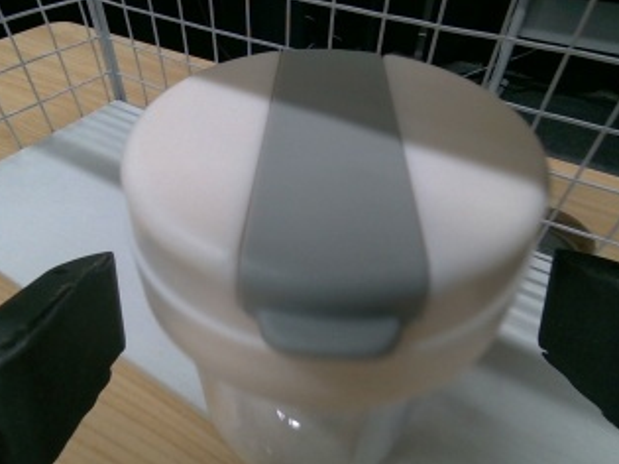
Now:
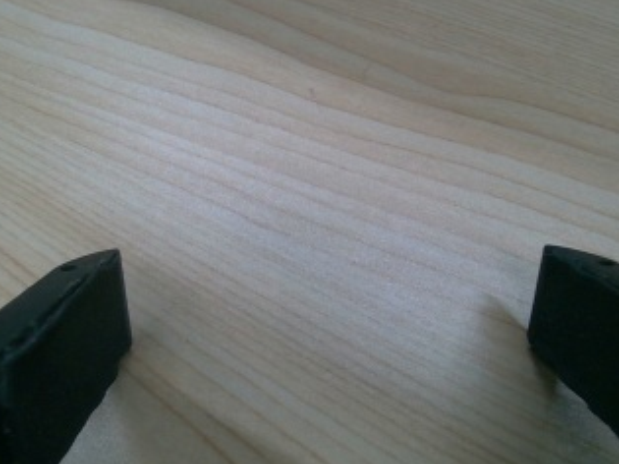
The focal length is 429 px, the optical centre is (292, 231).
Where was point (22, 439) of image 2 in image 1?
on the gripper
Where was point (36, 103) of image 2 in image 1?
out of view
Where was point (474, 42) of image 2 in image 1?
out of view
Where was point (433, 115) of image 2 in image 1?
out of view
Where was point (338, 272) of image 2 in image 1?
out of view
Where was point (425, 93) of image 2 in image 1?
out of view
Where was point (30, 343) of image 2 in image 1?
on the gripper
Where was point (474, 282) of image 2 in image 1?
out of view
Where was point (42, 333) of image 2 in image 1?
on the gripper
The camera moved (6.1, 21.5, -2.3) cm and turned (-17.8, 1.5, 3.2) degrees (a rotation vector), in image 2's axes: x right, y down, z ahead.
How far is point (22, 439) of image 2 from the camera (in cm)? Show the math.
Match in image 1: it moves with the camera, so can't triangulate
Depth: about 5.4 cm
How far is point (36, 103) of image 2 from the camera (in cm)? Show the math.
Match in image 1: out of view, so can't triangulate
Depth: about 12.8 cm
